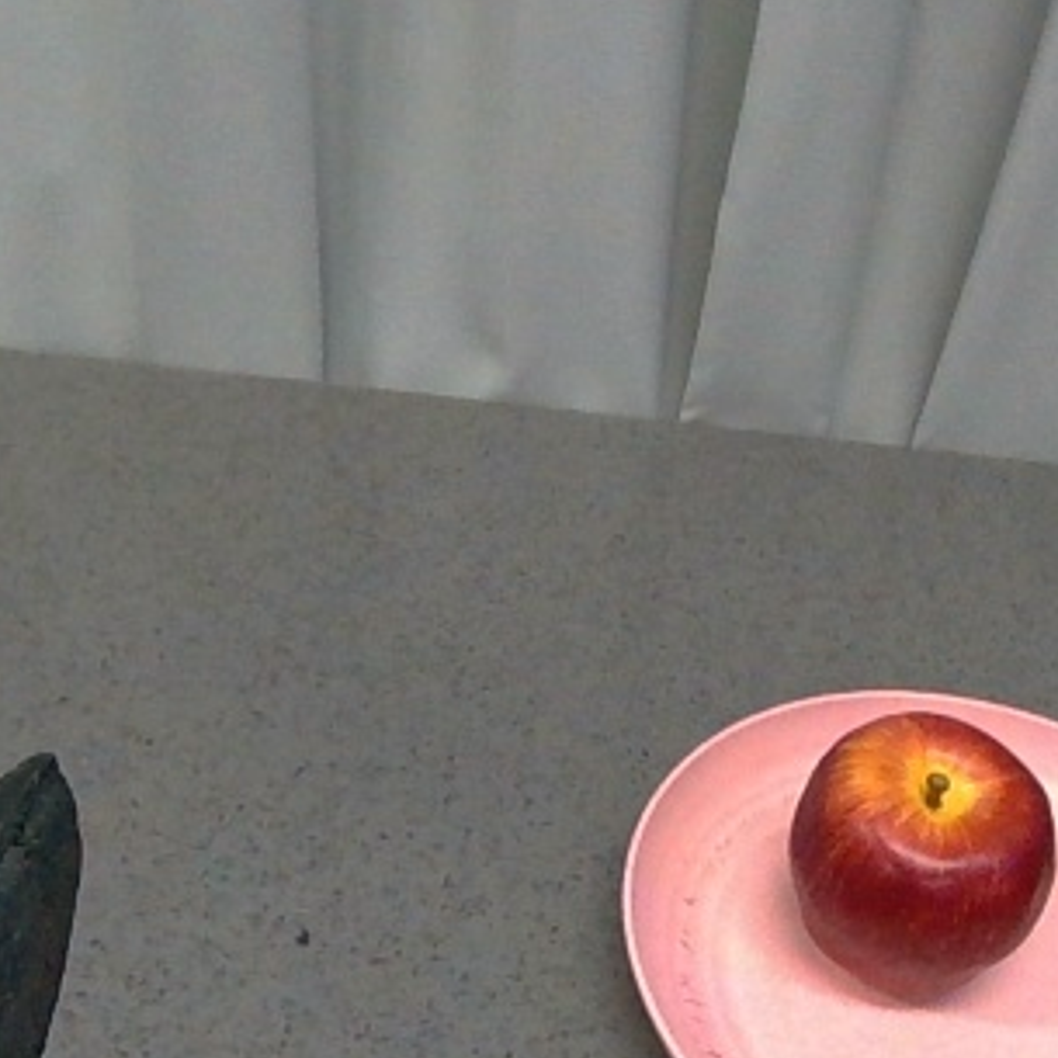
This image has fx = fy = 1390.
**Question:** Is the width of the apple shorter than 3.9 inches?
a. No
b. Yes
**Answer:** b

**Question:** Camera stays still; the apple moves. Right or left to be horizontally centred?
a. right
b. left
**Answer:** b

